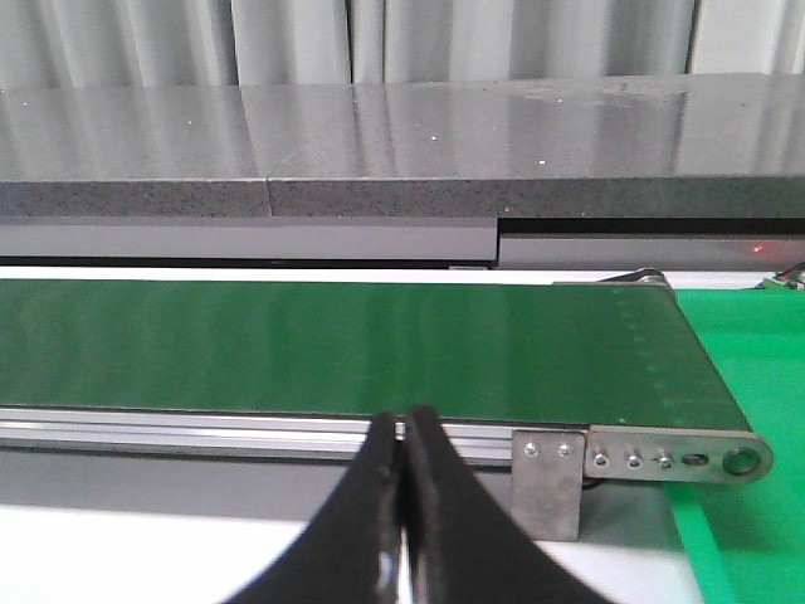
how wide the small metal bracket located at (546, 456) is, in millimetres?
Something like 32 mm.

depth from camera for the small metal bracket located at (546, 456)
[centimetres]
Roughly 29.3 cm from the viewpoint.

